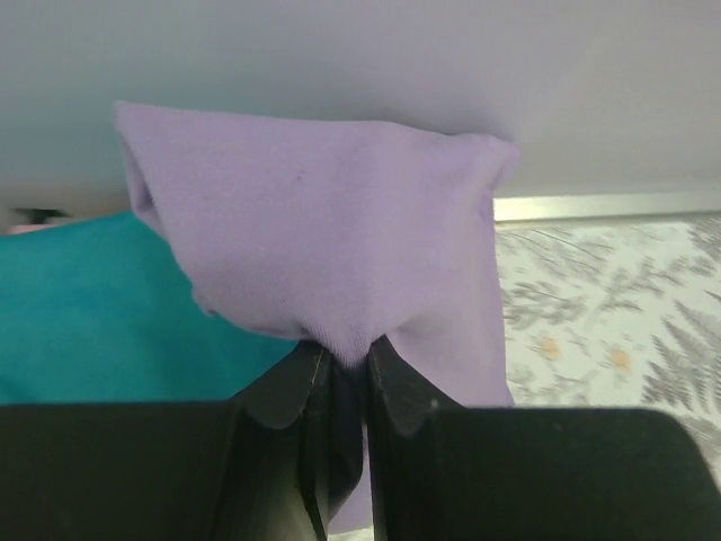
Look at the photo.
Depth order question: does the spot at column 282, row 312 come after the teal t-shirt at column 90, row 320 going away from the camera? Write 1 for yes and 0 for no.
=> 0
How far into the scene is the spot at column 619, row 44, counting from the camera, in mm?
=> 192
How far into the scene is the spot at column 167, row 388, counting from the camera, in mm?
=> 278
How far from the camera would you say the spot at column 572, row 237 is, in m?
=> 0.360
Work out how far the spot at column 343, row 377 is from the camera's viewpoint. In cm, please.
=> 11.3
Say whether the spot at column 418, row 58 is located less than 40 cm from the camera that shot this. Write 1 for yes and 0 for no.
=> 1
